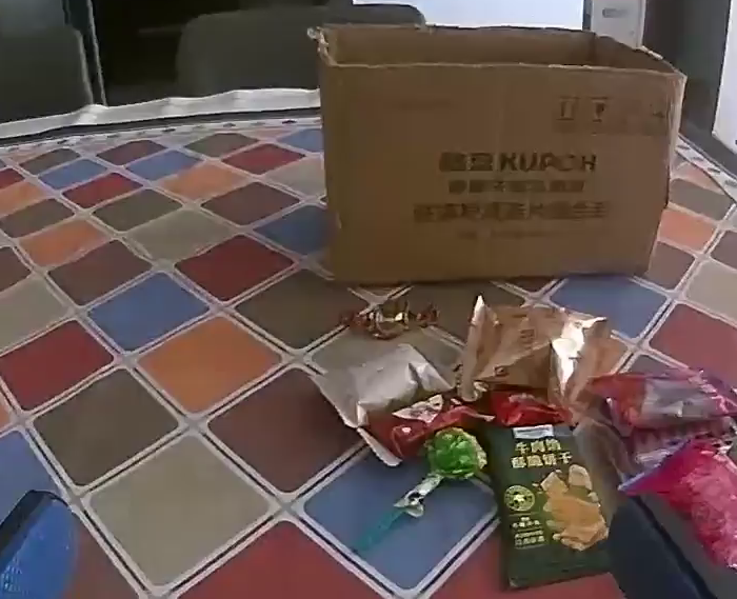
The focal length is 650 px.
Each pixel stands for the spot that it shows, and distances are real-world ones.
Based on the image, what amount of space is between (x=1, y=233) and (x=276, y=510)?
1.384 ft

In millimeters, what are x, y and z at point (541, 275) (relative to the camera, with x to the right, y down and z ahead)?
(121, -17, 442)

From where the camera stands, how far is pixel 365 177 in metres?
0.389

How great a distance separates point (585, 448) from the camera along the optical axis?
31.5 cm

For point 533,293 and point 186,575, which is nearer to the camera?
point 186,575

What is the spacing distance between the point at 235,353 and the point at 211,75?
62.7 cm

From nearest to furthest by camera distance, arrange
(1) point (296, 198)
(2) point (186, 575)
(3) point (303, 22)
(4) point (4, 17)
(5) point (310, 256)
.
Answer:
(2) point (186, 575) → (5) point (310, 256) → (1) point (296, 198) → (3) point (303, 22) → (4) point (4, 17)

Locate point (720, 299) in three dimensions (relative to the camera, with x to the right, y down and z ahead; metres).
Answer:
(0.258, -0.001, 0.424)

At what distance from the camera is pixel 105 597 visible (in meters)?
0.241

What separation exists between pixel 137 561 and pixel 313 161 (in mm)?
457

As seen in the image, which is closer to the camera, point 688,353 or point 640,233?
point 688,353

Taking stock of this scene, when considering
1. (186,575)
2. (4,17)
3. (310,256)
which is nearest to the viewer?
(186,575)

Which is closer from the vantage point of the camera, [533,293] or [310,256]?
[533,293]

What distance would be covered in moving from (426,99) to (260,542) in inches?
10.08

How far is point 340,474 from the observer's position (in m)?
0.305

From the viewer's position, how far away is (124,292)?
44.1 cm

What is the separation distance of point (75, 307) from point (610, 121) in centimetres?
38.0

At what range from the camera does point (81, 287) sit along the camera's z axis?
448 mm

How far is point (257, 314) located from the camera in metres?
0.417

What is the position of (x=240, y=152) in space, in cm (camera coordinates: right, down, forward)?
(-13.5, -15.7, 66.4)

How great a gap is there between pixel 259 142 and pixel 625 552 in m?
0.652

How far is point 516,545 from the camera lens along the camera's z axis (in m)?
0.257

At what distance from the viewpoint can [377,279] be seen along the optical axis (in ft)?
1.414
